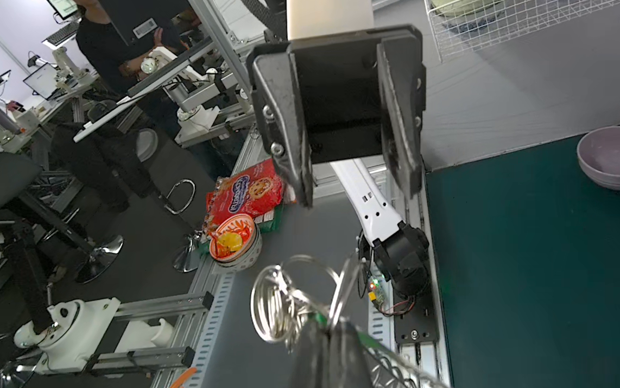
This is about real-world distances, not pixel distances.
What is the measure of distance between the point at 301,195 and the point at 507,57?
0.712 meters

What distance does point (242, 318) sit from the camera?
820 millimetres

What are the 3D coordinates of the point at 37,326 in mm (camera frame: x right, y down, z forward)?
(-604, 265, 891)

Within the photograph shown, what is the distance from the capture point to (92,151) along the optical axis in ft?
6.360

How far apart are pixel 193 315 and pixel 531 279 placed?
69.4 centimetres

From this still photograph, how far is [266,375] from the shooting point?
715mm

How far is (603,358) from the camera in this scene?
517mm

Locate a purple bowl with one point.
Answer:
[619,156]

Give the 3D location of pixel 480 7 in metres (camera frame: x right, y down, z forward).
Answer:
(0.262, -0.266, 0.517)

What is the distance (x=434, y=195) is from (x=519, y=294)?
0.849ft

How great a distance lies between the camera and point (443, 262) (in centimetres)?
70.7

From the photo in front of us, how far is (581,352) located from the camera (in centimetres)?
53.2

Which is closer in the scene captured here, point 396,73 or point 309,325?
point 309,325

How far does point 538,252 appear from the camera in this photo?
0.639 m

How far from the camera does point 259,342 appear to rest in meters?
0.765

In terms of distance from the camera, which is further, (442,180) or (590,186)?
(442,180)

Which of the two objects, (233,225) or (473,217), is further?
(233,225)

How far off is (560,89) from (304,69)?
758 mm
